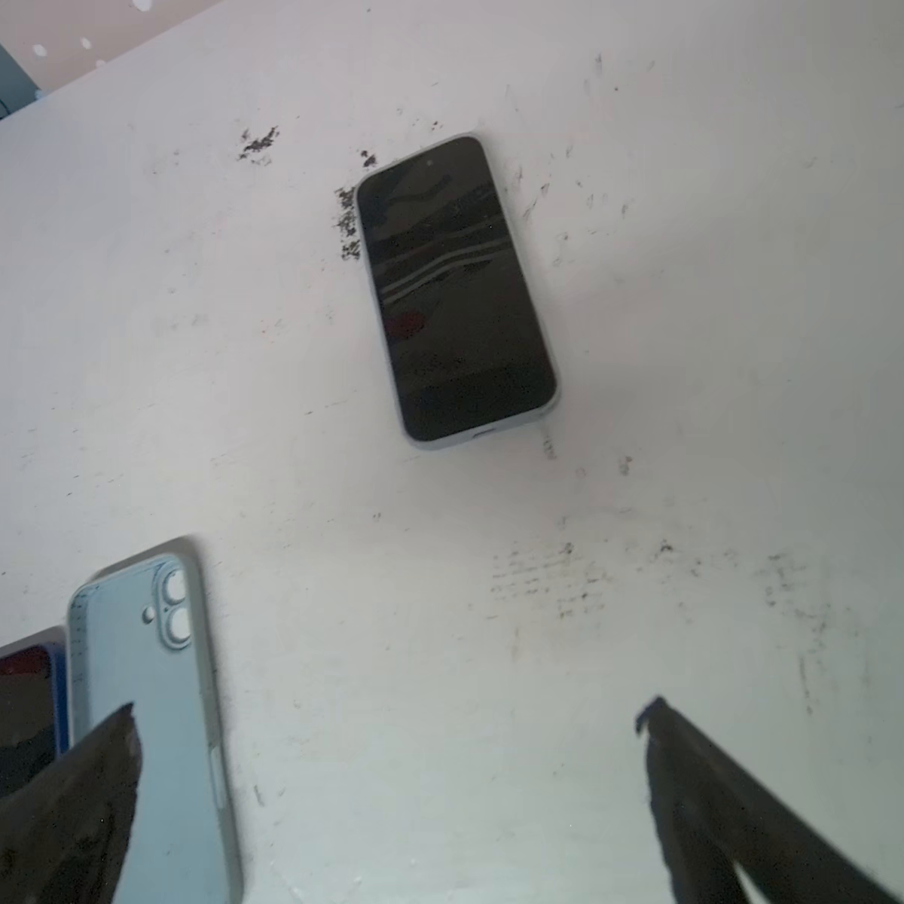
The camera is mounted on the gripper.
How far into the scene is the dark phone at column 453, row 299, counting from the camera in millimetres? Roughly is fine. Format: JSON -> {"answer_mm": 246}
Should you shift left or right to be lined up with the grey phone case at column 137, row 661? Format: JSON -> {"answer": "left"}
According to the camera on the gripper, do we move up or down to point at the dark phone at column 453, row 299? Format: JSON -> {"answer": "up"}
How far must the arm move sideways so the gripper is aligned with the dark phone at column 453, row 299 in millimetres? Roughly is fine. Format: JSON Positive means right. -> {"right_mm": 28}
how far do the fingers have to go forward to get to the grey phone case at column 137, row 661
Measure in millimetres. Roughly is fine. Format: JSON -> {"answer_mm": 118}
